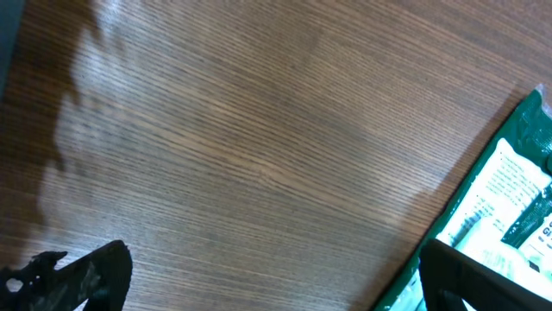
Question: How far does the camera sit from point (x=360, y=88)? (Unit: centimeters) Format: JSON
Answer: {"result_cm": 17.9}

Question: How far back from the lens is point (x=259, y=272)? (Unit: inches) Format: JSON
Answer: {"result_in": 7.2}

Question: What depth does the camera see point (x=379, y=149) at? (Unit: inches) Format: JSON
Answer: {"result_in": 7.4}

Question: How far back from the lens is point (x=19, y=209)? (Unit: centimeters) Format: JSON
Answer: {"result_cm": 15.1}

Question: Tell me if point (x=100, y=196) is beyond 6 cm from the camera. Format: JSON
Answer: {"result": true}

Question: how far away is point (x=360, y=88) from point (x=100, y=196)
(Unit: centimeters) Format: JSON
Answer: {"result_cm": 16.9}

